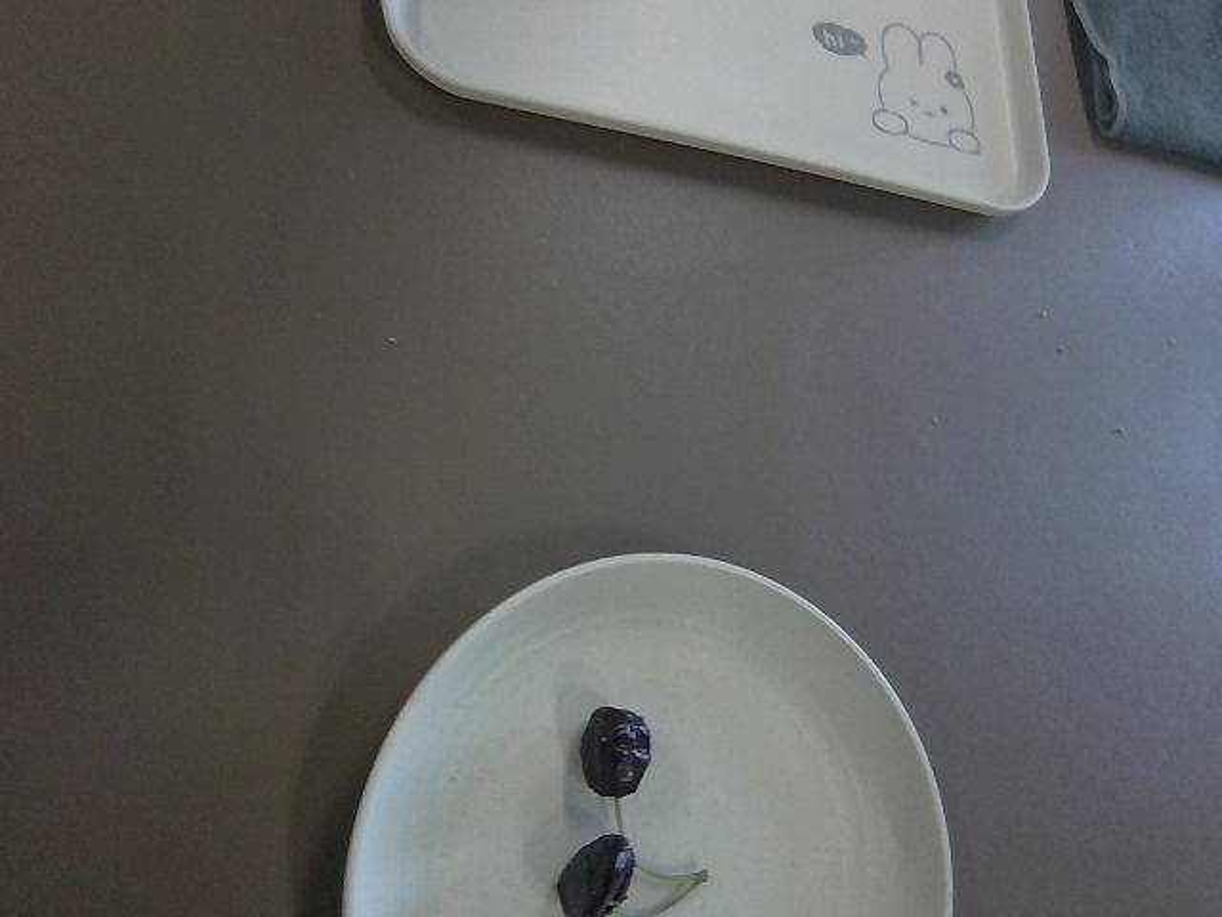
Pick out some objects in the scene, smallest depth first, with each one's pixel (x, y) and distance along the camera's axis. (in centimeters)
dark purple cherry: [594, 881]; 26.9 cm
dark purple cherry: [615, 749]; 28.0 cm
white round plate: [785, 767]; 31.0 cm
white rectangular tray: [932, 100]; 41.9 cm
gray cloth: [1156, 75]; 46.4 cm

